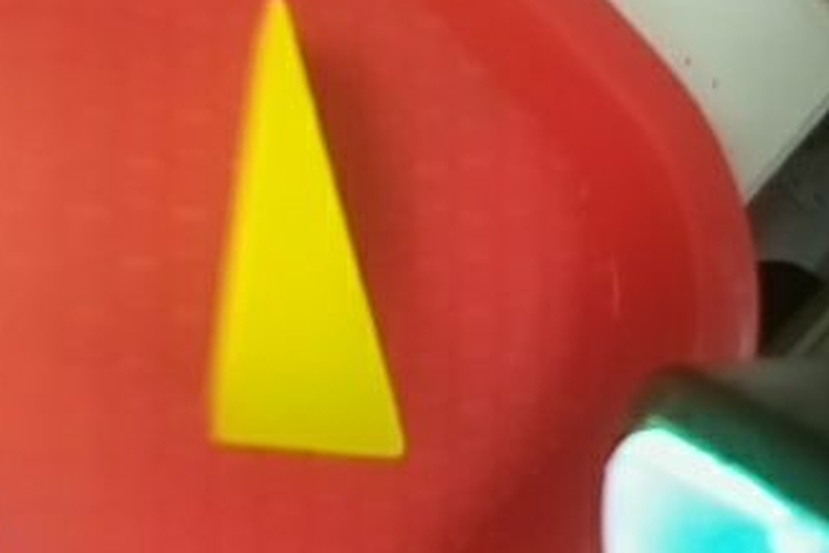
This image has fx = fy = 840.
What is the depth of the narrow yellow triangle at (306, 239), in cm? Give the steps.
True size ≈ 4.8 cm
Opposite edges: (306, 84), (306, 450)
Size in the image = 450 - 84 = 366 px
Distance from the camera = focal length × true size / size in the image = 840 × 4.8 / 366 = 11.0 cm
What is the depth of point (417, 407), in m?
0.142
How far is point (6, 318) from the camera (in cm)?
13.5
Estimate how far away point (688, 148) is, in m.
0.132
